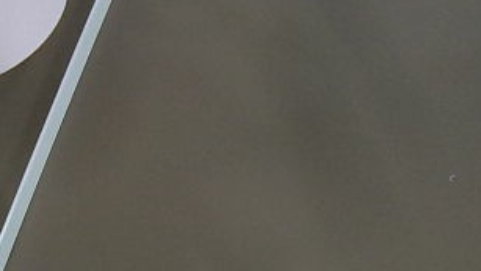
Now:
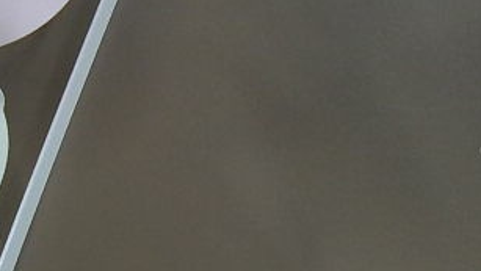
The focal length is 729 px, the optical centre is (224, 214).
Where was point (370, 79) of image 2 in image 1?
[346, 105]
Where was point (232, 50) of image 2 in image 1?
[213, 75]
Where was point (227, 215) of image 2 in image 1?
[205, 237]
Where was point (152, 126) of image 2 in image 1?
[134, 148]
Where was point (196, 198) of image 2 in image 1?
[175, 220]
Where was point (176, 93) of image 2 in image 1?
[157, 116]
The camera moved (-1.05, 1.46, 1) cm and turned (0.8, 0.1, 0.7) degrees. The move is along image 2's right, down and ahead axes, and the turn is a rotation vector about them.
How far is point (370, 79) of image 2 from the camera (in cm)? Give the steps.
In image 1: (346, 105)
Lens distortion: small
Without the rotation = (346, 105) rotated by (-0.8, -0.1, -0.7) degrees = (343, 114)
Disparity in y = 114 − 79 = 35 px
Pixels from centre = 114 − 214 = -100 px
Depth = (focal length × move down − pixels from centre × move ahead) ÷ disparity = (729 × 1.46 − (-100) × 1) ÷ 35 = (1064.34 − (-100)) ÷ 35 = 1164.34 ÷ 35 = 33.3 cm
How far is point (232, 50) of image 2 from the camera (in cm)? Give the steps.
In image 1: (213, 75)
Lens distortion: small
Without the rotation = (213, 75) rotated by (-0.8, -0.1, -0.7) degrees = (210, 86)
Disparity in y = 86 − 50 = 36 px
Pixels from centre = 86 − 214 = -128 px
Depth = (focal length × move down − pixels from centre × move ahead) ÷ disparity = (729 × 1.46 − (-128) × 1) ÷ 36 = (1064.34 − (-128)) ÷ 36 = 1192.34 ÷ 36 = 33.1 cm
